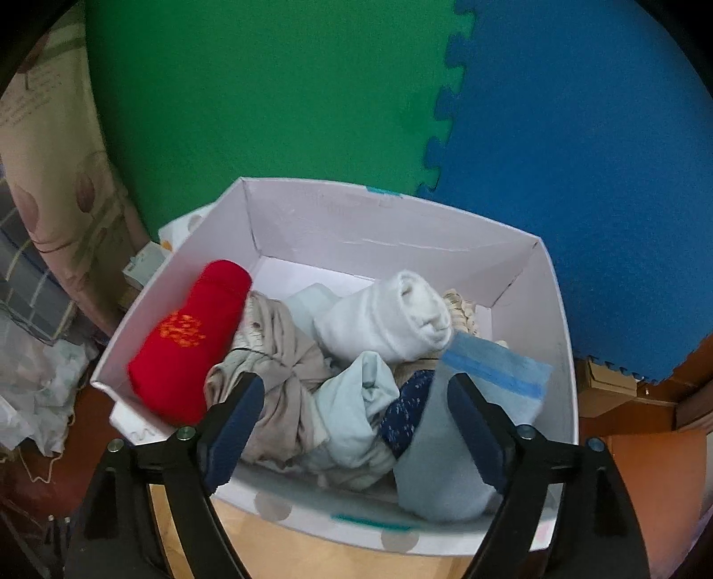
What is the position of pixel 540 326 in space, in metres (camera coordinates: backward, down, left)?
(-0.186, 0.024, -0.148)

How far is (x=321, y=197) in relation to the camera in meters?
0.24

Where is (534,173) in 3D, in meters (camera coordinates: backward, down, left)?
(-0.258, -0.150, -0.214)

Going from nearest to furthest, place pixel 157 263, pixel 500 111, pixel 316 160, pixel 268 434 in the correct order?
pixel 268 434, pixel 500 111, pixel 316 160, pixel 157 263

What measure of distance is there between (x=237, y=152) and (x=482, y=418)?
16.32 inches

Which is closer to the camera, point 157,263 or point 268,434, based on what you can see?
point 268,434

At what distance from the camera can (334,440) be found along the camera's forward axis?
0.14 metres

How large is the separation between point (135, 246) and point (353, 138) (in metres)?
0.58

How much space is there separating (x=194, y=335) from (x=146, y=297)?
0.05m

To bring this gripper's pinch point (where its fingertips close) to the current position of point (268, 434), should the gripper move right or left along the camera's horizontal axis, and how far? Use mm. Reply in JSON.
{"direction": "left", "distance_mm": 51}

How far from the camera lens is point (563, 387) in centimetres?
13.6

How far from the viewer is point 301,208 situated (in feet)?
0.82

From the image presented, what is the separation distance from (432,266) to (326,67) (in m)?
0.25

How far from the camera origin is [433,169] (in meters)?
0.30

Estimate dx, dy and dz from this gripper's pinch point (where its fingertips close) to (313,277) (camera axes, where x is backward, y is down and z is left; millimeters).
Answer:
(-178, -58, 52)

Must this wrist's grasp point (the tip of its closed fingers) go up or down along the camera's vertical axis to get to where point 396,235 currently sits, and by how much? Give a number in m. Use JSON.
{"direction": "up", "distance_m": 0.095}

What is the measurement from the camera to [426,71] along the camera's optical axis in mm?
205

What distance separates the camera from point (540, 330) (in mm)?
185

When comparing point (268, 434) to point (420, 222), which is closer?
point (268, 434)

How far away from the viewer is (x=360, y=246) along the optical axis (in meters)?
0.28

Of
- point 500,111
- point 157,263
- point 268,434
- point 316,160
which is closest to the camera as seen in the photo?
point 268,434

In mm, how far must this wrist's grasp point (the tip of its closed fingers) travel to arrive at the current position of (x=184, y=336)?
110

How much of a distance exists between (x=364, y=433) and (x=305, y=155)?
32.8 centimetres

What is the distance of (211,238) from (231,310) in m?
0.08

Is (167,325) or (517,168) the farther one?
(517,168)

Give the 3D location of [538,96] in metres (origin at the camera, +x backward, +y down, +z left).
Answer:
(-0.182, -0.211, -0.191)

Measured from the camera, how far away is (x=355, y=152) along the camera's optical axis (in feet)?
1.01
